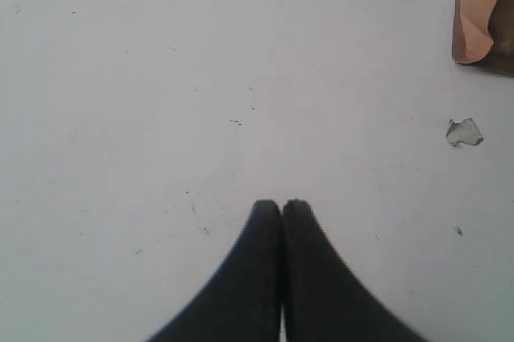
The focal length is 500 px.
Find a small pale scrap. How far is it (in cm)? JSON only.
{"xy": [464, 131], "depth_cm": 29.6}
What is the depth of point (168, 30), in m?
0.394
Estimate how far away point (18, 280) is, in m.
0.246
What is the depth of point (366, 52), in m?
0.357
